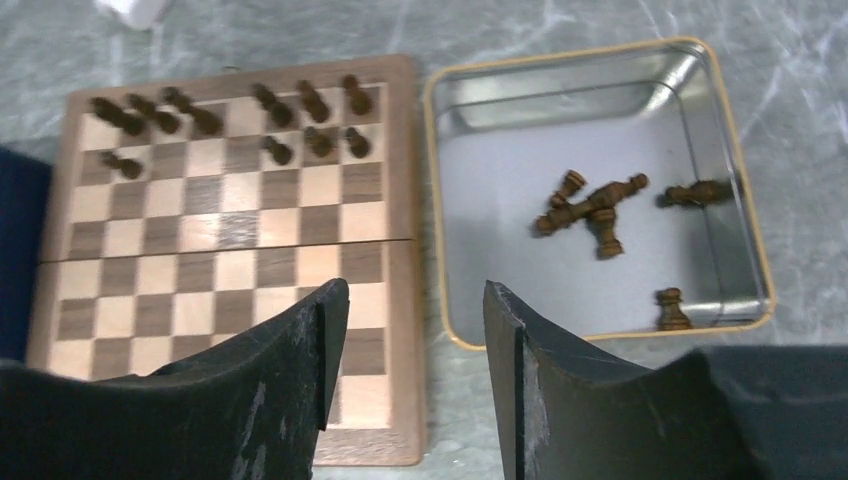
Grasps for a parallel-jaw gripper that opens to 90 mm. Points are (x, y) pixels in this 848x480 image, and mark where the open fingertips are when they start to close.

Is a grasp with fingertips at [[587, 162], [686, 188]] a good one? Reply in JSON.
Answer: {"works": false, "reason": "blocked"}

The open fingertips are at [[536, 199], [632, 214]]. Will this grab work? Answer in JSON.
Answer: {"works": true}

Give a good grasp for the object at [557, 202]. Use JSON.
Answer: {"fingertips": [[531, 194], [643, 216]]}

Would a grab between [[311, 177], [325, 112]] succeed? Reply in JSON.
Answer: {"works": false, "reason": "blocked"}

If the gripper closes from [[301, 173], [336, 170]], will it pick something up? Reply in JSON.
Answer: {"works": false, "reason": "misses"}

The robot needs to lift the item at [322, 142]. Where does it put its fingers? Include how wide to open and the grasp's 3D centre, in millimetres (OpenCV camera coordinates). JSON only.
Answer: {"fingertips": [[300, 156], [341, 134]], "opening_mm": 34, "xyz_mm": [-80, -66, 312]}

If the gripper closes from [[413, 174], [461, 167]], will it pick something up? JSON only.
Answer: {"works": true}

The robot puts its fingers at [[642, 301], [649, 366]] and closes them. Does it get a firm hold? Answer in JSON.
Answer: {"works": true}

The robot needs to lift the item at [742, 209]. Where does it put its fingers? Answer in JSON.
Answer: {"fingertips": [[672, 155], [748, 154]]}

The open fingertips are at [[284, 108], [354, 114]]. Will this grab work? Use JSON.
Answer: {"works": false, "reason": "blocked"}

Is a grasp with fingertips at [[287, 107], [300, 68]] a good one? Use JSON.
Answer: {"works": false, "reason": "misses"}

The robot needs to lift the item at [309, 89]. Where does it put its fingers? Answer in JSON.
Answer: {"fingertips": [[299, 106], [339, 112]]}

